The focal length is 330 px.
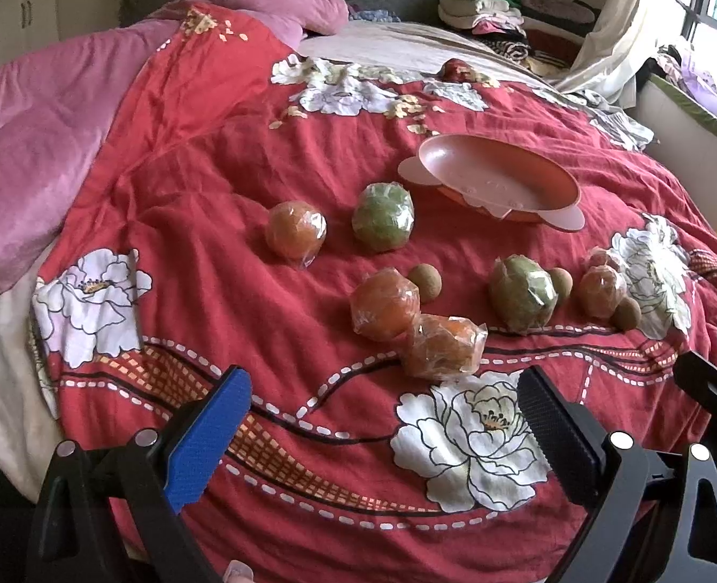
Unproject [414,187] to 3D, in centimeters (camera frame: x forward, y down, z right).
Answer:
(26.2, -8.7, 4.6)

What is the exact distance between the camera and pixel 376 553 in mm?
122

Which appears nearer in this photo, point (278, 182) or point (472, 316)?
point (472, 316)

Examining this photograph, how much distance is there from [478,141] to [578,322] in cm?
21.3

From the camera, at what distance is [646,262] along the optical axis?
0.705 ft

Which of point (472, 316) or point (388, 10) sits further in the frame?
point (388, 10)

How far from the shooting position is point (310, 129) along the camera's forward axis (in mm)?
317

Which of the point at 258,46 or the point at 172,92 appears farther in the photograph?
the point at 258,46

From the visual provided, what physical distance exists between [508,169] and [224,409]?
1.070 ft

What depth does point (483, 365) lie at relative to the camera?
0.178m

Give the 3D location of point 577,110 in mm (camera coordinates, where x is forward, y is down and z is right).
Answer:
(489, -371, 444)

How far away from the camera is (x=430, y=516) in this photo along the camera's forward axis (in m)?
0.132

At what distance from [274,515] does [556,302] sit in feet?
0.665

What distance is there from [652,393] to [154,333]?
0.337m

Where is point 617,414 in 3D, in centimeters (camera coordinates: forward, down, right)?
(15.5, 8.3, 16.7)

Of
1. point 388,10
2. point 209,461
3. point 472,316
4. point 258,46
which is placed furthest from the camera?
point 388,10

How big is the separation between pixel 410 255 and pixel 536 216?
10.1cm

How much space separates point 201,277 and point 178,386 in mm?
66

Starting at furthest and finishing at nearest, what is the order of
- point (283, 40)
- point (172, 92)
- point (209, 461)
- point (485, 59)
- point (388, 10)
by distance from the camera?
point (388, 10) > point (485, 59) > point (283, 40) > point (172, 92) > point (209, 461)

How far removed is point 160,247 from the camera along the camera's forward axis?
206 mm

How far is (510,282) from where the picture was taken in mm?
187

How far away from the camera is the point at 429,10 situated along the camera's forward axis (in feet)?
4.684

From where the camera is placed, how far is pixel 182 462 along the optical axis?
6.5 centimetres
